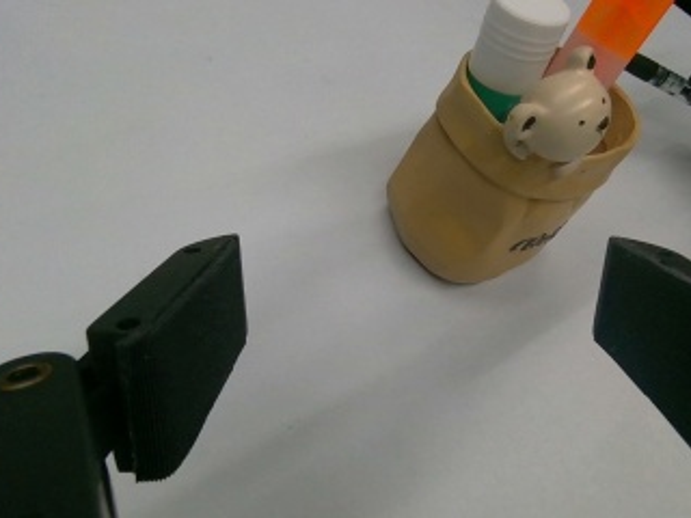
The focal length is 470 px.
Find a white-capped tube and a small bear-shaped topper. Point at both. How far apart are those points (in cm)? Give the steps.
White-capped tube: at (517, 42), depth ≈ 14.5 cm
Small bear-shaped topper: at (562, 117), depth ≈ 13.2 cm
Offset in the image plane ≈ 2.9 cm
Depth offset = 14.5 − 13.2 = 1.3 cm
Straight-line distance = √(offset in the image plane² + depth offset²) = √(2.9² + 1.3²) = 3.2 cm
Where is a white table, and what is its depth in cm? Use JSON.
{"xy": [150, 106], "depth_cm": 22.3}
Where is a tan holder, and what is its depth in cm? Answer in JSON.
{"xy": [495, 195], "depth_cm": 16.7}
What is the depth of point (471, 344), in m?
0.197
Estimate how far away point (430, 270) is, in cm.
21.2
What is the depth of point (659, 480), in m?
0.185
